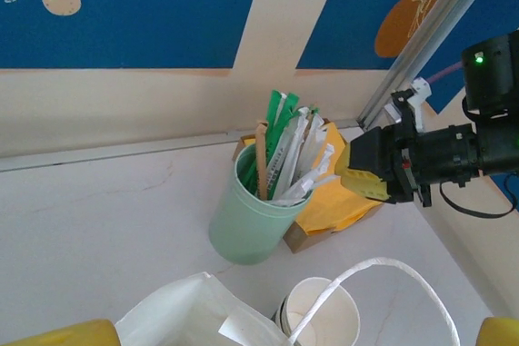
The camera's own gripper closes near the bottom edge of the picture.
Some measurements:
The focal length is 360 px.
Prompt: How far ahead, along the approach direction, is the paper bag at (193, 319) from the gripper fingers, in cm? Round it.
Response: 15 centimetres from the fingertips.

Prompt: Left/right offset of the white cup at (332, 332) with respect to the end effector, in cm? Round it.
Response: Approximately 5 centimetres to the right.

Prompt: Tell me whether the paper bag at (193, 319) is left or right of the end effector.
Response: Left!

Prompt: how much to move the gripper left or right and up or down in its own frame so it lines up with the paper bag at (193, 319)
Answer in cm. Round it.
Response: Move the gripper 8 centimetres to the left and 13 centimetres down.

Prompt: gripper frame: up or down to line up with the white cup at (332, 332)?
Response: Go down.

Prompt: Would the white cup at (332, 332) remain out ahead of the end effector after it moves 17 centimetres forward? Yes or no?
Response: yes

